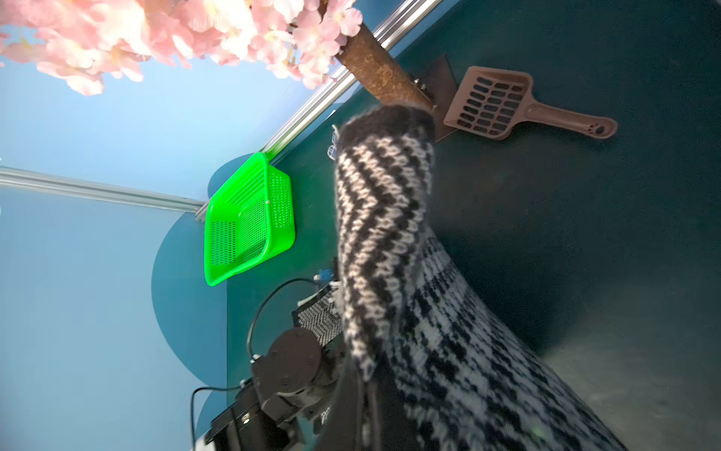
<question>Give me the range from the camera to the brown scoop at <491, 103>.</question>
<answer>36.4 cm</answer>
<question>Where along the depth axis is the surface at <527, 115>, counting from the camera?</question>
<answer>32.9 cm</answer>
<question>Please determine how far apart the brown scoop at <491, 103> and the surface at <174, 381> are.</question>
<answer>102.8 cm</answer>
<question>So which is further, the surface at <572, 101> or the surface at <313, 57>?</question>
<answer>the surface at <572, 101></answer>
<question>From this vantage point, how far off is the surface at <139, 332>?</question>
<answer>73.3 cm</answer>
